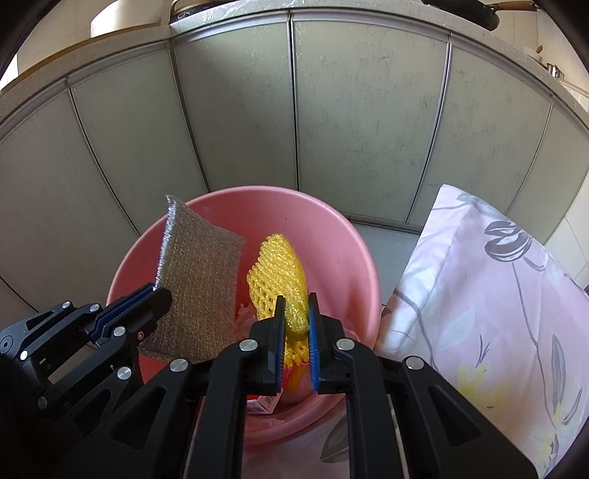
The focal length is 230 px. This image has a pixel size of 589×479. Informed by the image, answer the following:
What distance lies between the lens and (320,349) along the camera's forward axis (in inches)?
3.04

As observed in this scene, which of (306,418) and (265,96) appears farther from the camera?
(265,96)

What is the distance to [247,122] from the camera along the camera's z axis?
0.616 meters

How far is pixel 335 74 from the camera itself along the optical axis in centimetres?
44.9

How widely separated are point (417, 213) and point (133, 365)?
82.4 cm

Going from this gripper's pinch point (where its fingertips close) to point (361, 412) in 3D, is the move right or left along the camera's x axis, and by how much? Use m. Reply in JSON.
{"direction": "right", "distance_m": 0.017}

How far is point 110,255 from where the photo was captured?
45.3 cm

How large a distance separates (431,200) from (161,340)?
78.6 cm

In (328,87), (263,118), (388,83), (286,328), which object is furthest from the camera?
(263,118)

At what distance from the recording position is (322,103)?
52.2cm

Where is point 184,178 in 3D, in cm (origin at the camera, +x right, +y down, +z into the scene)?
(-39.0, -23.1, 71.7)

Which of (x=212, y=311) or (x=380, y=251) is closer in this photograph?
(x=212, y=311)

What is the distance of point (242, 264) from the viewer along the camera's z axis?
283 millimetres

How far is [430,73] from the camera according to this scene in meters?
0.365

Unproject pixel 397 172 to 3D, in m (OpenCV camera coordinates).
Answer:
(0.313, -0.215, 0.618)

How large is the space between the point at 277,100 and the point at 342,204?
1.343ft

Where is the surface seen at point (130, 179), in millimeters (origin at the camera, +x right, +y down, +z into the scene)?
(-445, -171, 480)

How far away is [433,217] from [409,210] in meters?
0.566

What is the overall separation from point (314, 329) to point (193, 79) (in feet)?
2.502

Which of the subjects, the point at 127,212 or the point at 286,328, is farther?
the point at 127,212

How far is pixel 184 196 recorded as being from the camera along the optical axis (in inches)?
28.99

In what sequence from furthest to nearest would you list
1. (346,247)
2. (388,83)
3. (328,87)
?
(328,87) → (388,83) → (346,247)

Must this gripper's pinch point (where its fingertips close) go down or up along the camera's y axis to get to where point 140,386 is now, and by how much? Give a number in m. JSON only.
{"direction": "down", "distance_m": 0.024}

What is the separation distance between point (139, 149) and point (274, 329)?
645 millimetres

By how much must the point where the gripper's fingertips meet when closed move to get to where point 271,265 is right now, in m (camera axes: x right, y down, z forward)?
(-0.016, -0.023, 0.013)

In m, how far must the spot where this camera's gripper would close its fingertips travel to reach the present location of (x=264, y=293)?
0.023

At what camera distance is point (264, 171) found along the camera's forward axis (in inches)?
29.42
